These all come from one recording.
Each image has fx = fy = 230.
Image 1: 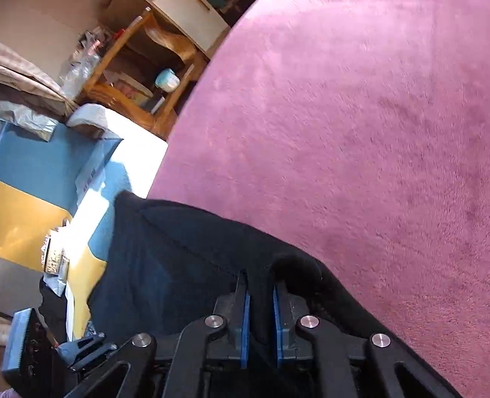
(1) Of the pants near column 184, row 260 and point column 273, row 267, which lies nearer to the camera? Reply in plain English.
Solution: Point column 273, row 267 is closest.
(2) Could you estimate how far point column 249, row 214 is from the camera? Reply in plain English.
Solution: It's 179 millimeters away.
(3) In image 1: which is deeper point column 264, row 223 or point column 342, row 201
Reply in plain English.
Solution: Point column 264, row 223, I'd say.
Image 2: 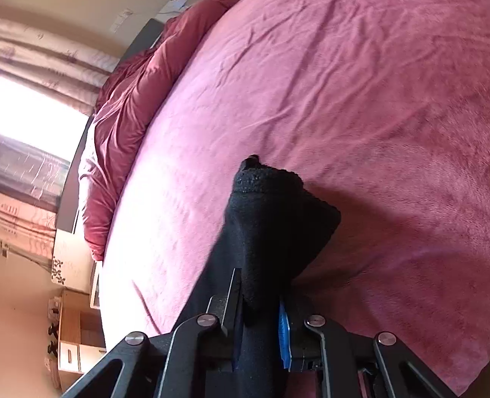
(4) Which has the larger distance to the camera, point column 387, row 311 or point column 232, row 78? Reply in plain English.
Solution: I'd go with point column 232, row 78.
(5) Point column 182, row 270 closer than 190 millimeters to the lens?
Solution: no
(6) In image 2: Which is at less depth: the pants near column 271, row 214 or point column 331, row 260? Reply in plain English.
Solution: Closer: the pants near column 271, row 214
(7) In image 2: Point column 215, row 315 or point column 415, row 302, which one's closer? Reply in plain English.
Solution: Closer: point column 215, row 315
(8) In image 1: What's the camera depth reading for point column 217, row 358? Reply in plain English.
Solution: 63 millimeters, roughly.
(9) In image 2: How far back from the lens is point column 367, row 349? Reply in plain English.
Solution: Point column 367, row 349 sits about 60 millimeters away.
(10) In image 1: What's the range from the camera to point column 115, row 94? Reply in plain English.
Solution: Estimated at 857 millimeters.
